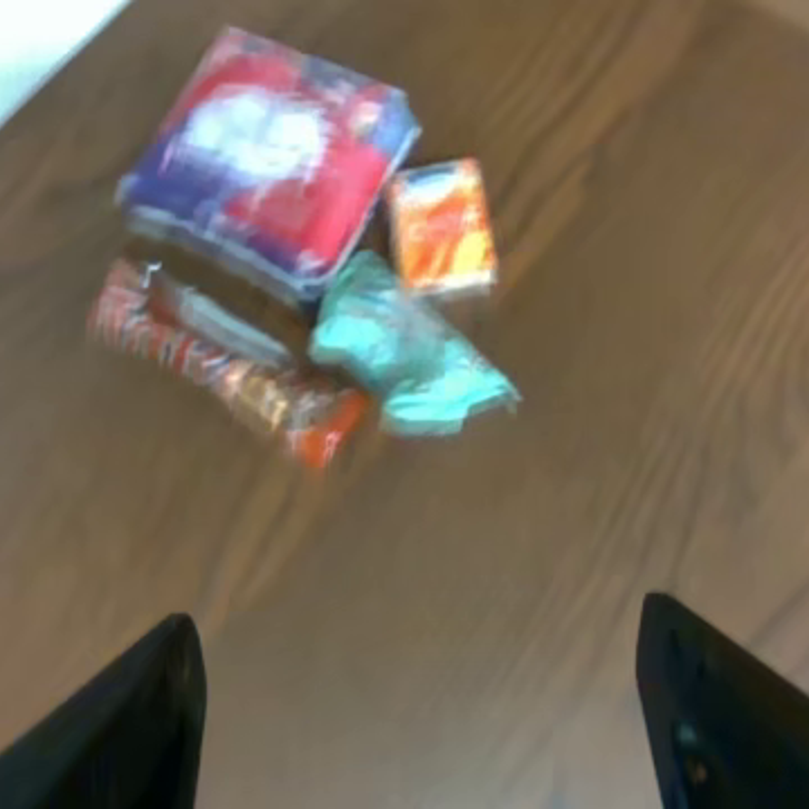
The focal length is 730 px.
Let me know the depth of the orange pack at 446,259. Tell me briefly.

The estimated depth of the orange pack at 446,259 from the camera is 16.4 in.

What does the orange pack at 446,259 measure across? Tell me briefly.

To grasp the orange pack at 446,259, the gripper must open about 2.2 in.

